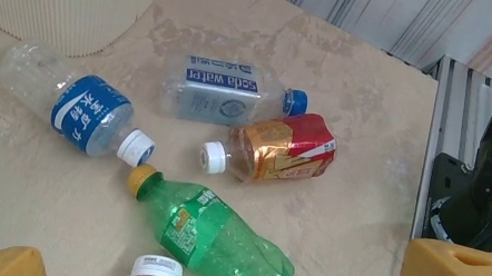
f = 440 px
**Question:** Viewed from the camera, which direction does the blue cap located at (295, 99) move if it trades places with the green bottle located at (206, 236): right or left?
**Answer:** Left

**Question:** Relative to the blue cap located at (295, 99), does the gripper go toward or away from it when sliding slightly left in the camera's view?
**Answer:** Away from

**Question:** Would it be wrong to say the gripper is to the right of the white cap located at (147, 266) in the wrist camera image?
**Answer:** No

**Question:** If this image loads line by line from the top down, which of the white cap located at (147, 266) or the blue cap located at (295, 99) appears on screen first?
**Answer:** The blue cap

